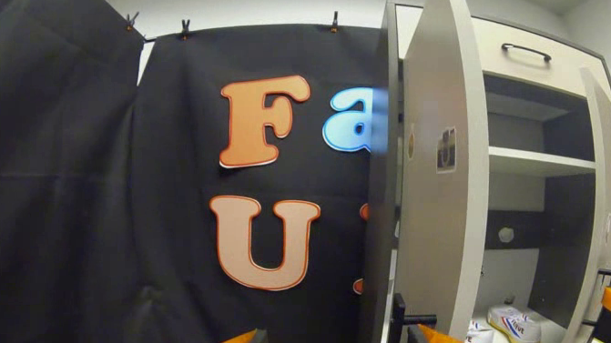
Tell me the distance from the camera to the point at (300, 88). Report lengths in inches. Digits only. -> 33.3
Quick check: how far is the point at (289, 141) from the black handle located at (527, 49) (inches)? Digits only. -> 25.7
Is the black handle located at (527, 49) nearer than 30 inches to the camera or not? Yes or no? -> Yes
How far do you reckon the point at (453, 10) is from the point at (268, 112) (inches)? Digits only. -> 27.7
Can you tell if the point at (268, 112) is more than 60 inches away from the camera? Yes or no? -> No
